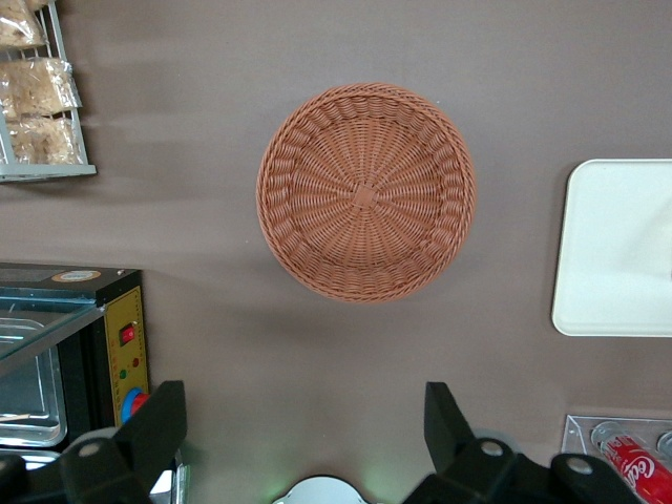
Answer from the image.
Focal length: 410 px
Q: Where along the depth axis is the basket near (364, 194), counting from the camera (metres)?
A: 0.585
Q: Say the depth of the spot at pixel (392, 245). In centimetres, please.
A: 59.8
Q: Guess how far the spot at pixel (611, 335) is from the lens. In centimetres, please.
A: 62.3
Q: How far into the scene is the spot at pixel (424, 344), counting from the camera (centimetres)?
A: 64.6
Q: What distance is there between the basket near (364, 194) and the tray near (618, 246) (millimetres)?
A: 382
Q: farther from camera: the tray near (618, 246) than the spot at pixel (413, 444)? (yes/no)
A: no
